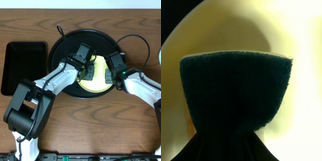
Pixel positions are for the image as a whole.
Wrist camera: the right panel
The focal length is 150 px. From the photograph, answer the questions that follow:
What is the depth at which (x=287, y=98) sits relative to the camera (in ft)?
0.36

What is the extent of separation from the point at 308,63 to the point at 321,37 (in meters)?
0.02

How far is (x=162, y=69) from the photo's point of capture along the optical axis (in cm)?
8.5

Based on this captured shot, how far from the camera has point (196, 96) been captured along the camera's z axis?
78mm

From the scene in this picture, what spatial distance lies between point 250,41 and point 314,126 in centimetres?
8.0

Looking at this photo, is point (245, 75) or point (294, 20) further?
point (294, 20)

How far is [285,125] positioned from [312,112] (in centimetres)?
2.3

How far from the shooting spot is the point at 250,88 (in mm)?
85

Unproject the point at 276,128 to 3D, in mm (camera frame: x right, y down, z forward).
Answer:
(25, 35, 111)

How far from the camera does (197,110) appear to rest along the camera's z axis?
0.262 feet

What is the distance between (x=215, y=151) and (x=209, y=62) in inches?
1.99

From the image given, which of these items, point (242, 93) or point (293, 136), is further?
point (293, 136)

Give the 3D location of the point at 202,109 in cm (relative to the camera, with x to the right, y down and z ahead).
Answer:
(-2.1, 1.6, 8.0)

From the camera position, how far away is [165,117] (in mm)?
90

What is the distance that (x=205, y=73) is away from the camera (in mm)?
78

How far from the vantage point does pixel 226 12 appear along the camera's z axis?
90 mm
